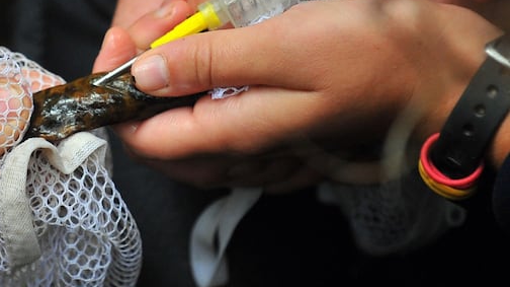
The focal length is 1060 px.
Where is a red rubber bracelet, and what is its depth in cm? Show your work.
Pixel: (439, 174)
Opposite edges: (420, 152), (473, 185)
Apparent size = sqrt((473 - 420)^2 + (185 - 152)^2) = 62 px
True size: about 2.6 cm
Depth = focal length * true size / apparent size = 1060 * 2.6 / 62 = 44.5 cm
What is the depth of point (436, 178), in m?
0.440
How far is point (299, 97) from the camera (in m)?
0.448
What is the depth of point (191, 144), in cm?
46.0
